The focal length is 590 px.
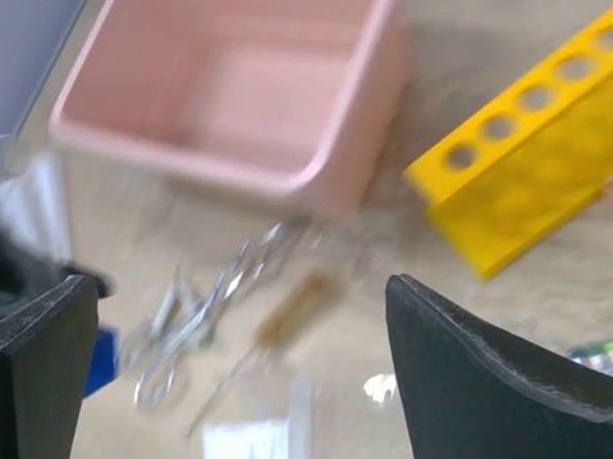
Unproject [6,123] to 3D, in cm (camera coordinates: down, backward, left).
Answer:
(-15.5, -80.8, 43.7)

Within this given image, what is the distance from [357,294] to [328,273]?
0.034 metres

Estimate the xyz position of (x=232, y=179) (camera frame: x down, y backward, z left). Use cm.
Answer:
(-3.6, -42.0, 5.4)

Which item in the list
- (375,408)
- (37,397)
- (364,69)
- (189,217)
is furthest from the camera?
(189,217)

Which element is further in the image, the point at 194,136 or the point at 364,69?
the point at 194,136

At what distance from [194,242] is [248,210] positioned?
0.066 metres

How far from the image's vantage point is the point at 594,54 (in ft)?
1.353

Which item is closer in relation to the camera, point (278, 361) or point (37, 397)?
point (37, 397)

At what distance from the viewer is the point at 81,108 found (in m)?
0.534

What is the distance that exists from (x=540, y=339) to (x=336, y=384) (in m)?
0.162

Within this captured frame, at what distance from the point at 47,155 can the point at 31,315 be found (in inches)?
26.91

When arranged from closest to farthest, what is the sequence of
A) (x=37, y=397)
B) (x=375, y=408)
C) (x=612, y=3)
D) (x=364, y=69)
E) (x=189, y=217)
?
(x=37, y=397) < (x=364, y=69) < (x=375, y=408) < (x=612, y=3) < (x=189, y=217)

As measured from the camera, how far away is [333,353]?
0.505 m

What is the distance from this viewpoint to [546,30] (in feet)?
1.750

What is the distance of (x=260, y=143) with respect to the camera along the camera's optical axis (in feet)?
1.967

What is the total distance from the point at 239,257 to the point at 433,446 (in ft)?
1.523

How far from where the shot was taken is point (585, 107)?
479 mm

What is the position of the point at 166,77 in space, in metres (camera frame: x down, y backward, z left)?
(-0.166, -0.624, 0.153)

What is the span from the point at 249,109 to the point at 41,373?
538 millimetres

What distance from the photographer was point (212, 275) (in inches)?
22.61

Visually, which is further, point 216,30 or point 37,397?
point 216,30

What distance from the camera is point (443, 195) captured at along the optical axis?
1.380 feet

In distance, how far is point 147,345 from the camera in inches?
22.63
